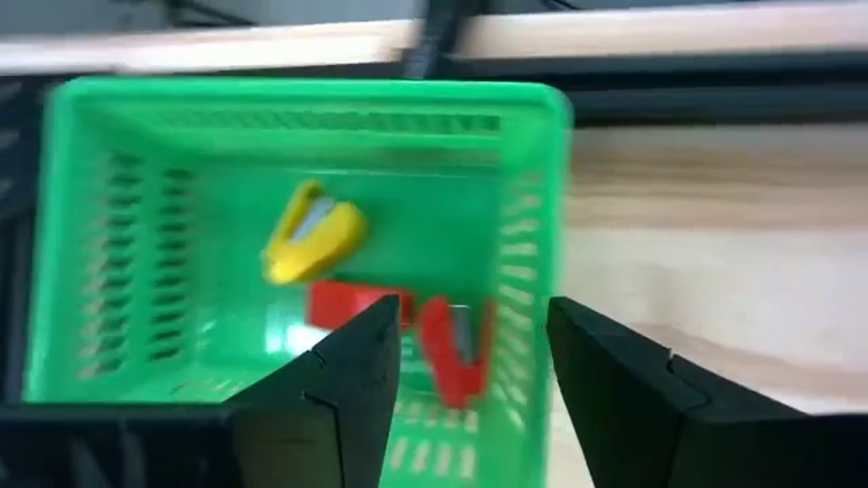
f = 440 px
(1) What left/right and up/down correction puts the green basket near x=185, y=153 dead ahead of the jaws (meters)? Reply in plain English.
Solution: 0.108m left and 0.032m up to line up with the green basket.
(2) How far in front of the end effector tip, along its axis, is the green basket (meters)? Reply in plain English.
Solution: Around 0.074m to go.
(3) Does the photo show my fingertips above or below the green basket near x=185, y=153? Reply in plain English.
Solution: The fingertips appear below the green basket near x=185, y=153 in the photo.
